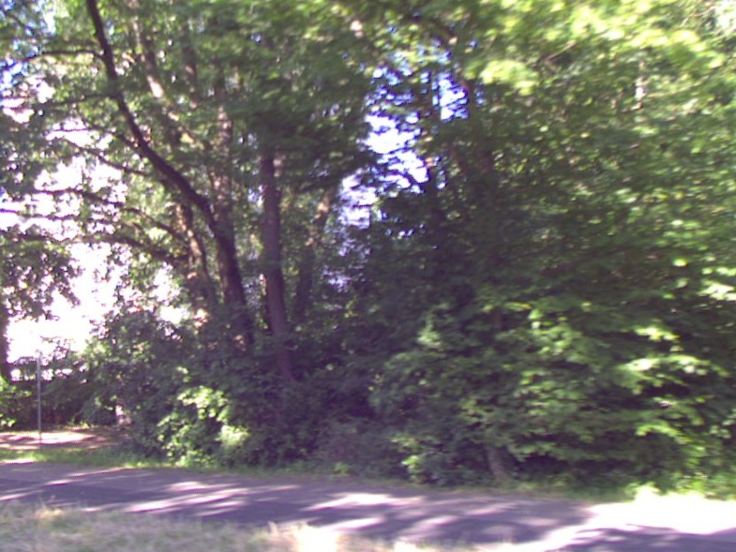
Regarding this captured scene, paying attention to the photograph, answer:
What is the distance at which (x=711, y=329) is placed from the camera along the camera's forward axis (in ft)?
50.6

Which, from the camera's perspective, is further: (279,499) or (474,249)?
(474,249)

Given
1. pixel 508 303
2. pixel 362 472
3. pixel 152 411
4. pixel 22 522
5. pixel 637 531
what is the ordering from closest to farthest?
pixel 637 531 < pixel 22 522 < pixel 508 303 < pixel 362 472 < pixel 152 411

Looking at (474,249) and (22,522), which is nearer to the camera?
(22,522)

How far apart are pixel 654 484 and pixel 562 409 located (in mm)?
1694

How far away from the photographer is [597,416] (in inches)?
460

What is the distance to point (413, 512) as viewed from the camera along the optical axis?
971 cm

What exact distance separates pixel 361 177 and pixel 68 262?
68.5 ft

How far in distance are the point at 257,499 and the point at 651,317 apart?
496cm

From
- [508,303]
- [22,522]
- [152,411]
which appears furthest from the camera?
[152,411]

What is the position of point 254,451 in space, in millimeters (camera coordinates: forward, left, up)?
(15825, 1939, -2916)

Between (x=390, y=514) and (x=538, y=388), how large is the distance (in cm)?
294

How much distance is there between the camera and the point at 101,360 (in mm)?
19652

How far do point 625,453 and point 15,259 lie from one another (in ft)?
71.9

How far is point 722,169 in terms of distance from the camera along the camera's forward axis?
11.9m

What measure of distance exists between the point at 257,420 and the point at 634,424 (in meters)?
6.35

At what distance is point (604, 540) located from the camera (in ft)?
27.0

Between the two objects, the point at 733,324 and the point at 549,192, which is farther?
the point at 733,324

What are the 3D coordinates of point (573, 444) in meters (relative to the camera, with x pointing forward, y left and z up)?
(11.89, -2.46, -2.02)

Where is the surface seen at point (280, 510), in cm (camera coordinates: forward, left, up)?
(995, 93, -246)

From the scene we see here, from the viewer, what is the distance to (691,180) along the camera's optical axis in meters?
11.4

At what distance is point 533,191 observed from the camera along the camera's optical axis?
1235cm

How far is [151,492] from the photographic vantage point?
452 inches
